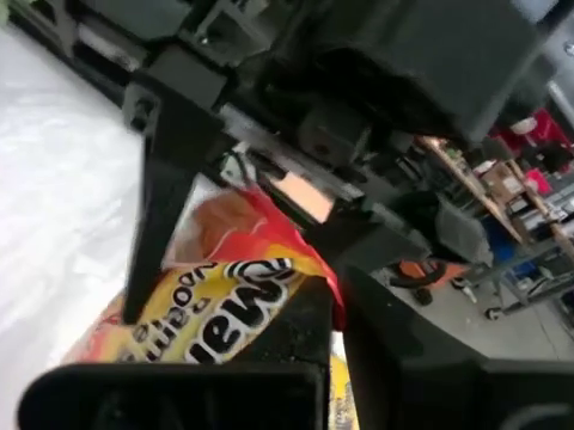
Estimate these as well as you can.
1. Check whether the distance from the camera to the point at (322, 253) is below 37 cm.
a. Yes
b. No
a
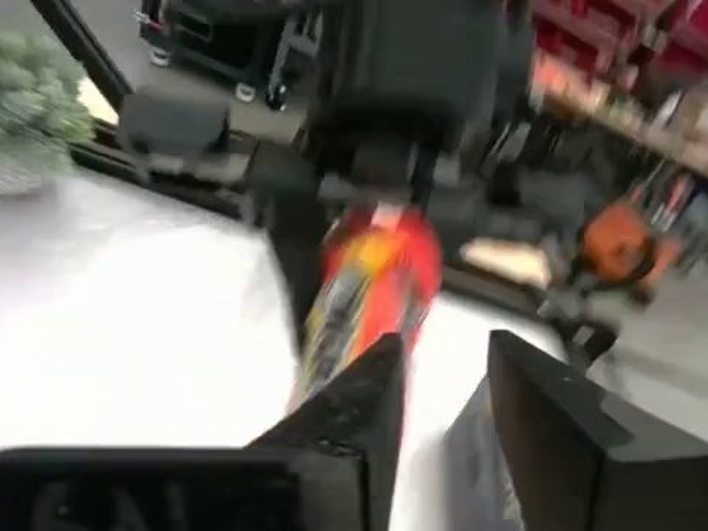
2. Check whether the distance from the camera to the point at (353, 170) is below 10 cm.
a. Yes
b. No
b
